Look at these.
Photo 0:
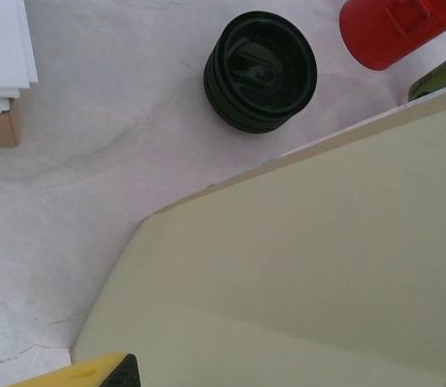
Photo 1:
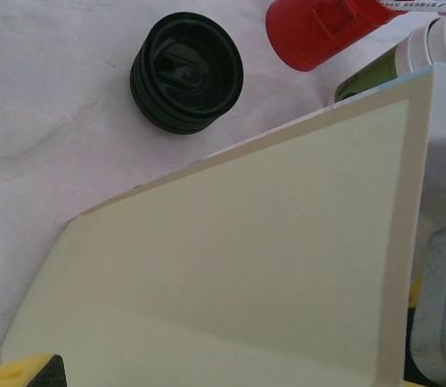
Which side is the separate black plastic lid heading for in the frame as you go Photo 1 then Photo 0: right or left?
right
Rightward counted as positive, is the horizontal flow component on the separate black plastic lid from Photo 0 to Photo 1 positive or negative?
negative
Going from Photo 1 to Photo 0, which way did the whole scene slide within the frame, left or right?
right
